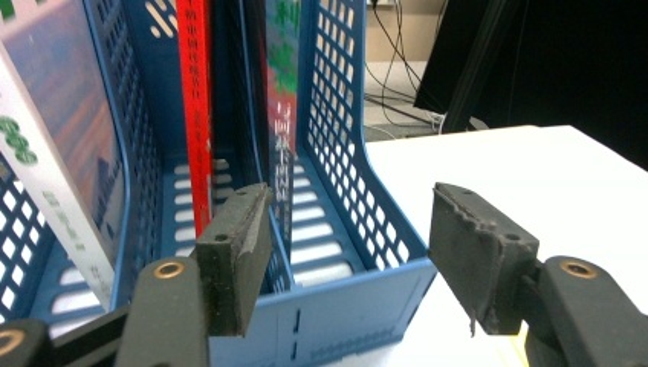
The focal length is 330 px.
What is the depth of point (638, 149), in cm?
102.3
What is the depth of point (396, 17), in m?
1.530
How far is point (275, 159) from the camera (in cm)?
19.5
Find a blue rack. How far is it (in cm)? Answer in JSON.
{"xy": [332, 314], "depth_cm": 18.2}
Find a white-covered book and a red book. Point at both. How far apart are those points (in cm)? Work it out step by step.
White-covered book: at (60, 142), depth ≈ 14.2 cm
Red book: at (194, 26), depth ≈ 14.2 cm
Difference across the image ≈ 7.7 cm
Depth difference = 14.2 - 14.2 = 0.0 cm
Straight-line distance = sqrt(difference across the image^2 + depth difference^2) = sqrt(7.7^2 + 0.0^2) = 7.7 cm
